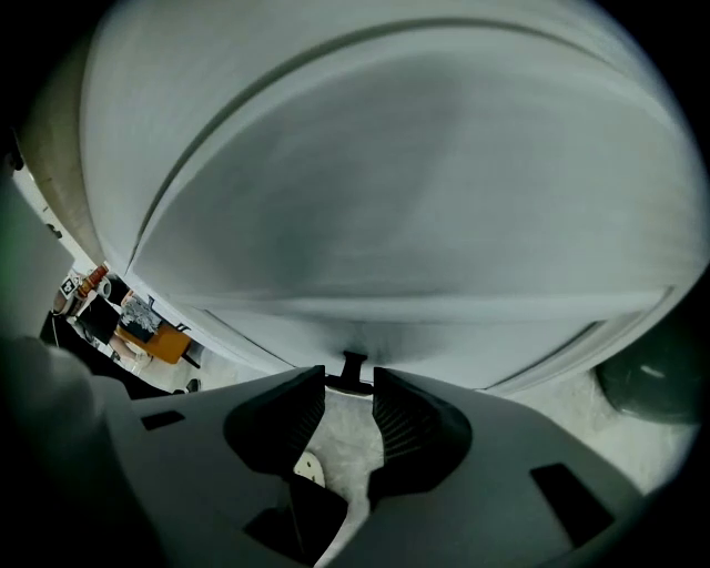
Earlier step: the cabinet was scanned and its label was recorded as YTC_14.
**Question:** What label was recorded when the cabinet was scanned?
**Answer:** The recorded label was YTC_14.

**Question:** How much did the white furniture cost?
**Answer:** Can't tell from the photo.

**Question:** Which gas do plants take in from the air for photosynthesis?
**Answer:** Carbon dioxide.

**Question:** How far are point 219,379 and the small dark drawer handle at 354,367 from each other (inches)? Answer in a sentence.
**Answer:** It comes to 40.4 in.

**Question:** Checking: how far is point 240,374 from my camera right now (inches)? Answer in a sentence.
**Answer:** I'd say 27.0 in.

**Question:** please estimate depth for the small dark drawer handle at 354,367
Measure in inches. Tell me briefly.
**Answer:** Close to 4.3 in.

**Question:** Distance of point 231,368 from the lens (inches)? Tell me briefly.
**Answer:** Estimated at 28.3 in.

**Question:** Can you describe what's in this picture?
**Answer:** A gripper with black fingertips is held close to a dark knob or handle on a large white panelled piece of furniture, with a cluttered area and something orange off to the left.

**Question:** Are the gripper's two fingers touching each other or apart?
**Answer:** The two fingers are apart, with a gap between them.

